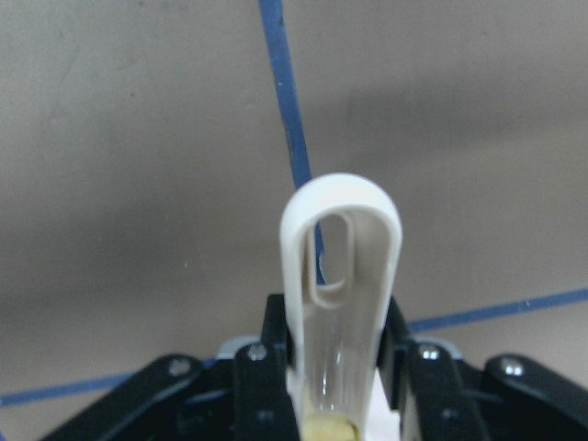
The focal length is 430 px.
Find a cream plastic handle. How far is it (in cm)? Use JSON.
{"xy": [335, 321], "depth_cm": 15.4}
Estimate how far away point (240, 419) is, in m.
0.082
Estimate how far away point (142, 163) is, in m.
0.224
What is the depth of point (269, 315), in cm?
13.3
